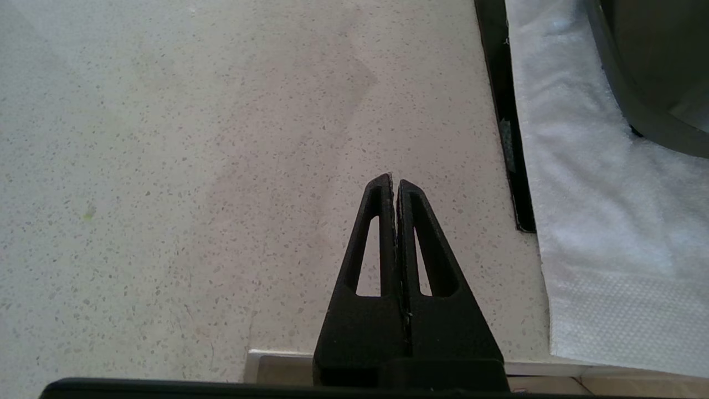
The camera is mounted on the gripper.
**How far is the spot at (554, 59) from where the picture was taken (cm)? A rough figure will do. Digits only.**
38

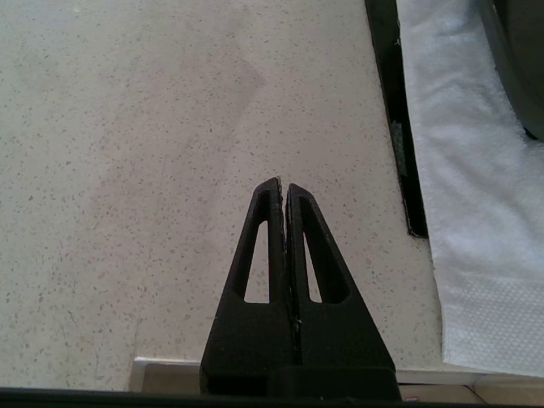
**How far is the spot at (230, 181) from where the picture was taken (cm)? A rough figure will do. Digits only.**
32

